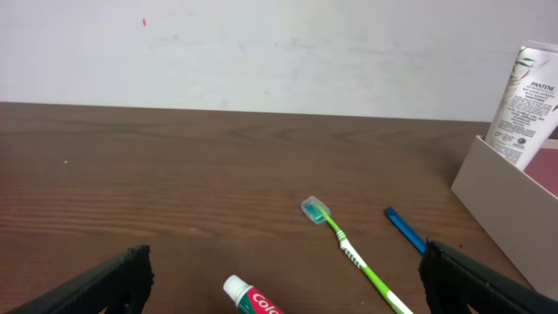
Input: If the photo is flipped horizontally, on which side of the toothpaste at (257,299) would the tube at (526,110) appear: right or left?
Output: Left.
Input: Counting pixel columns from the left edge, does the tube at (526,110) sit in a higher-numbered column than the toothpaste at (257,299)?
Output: Yes.
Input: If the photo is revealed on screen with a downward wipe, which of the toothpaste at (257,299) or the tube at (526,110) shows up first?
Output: The tube.
